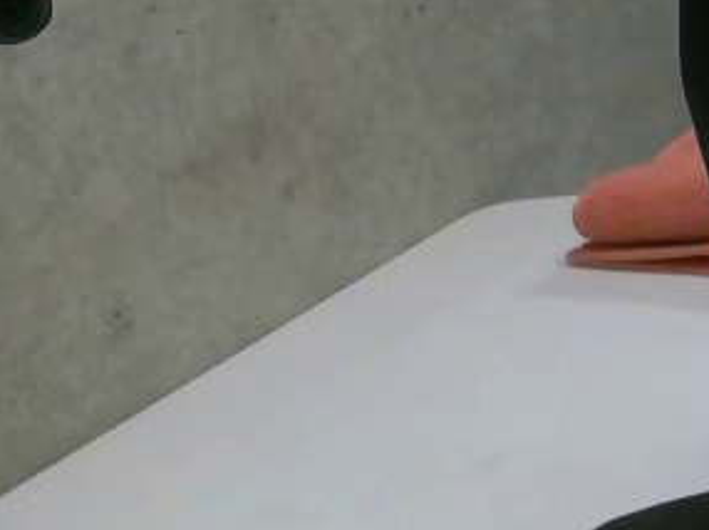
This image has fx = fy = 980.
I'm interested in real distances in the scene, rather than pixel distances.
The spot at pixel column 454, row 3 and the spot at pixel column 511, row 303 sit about 42.8 cm from each other.
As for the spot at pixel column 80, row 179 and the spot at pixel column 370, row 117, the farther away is the spot at pixel column 370, row 117.
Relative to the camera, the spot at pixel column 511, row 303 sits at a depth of 70.5 cm.
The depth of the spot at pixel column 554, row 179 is 112.7 cm.
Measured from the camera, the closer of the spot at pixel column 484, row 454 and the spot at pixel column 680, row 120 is the spot at pixel column 484, row 454.
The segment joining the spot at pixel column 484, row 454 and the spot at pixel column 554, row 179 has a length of 67.2 cm.
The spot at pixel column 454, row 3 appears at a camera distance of 101.7 cm.
